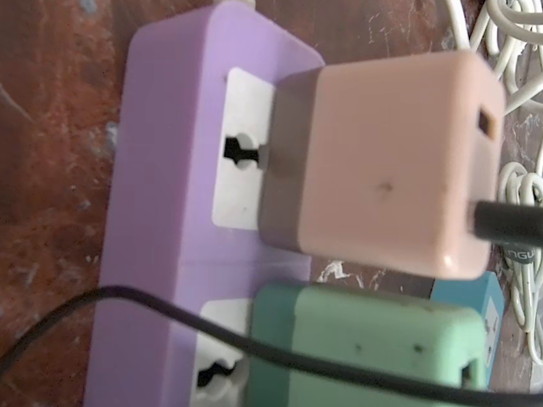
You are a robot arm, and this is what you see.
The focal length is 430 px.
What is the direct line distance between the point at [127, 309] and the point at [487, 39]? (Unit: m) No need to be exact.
0.34 m

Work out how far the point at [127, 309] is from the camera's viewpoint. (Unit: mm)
That's 97 mm.

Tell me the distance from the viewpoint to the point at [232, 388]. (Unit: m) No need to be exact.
0.10 m from the camera.

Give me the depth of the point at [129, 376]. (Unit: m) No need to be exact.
Roughly 0.09 m from the viewpoint.

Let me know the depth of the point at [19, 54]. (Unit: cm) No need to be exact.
It's 9 cm away.

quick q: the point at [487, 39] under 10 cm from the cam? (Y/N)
N

